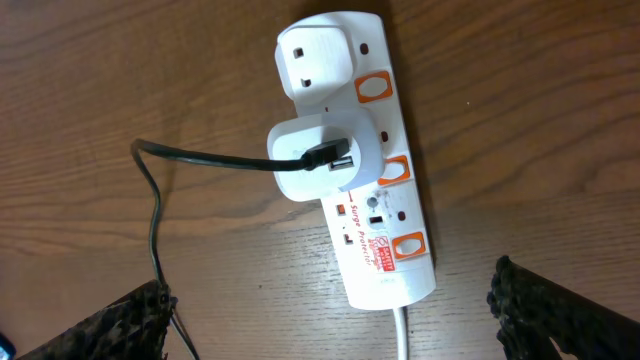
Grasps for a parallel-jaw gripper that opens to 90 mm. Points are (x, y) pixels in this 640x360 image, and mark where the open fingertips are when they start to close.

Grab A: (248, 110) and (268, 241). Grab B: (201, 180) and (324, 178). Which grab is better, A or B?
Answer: A

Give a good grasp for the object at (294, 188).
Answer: [[240, 117], [253, 182]]

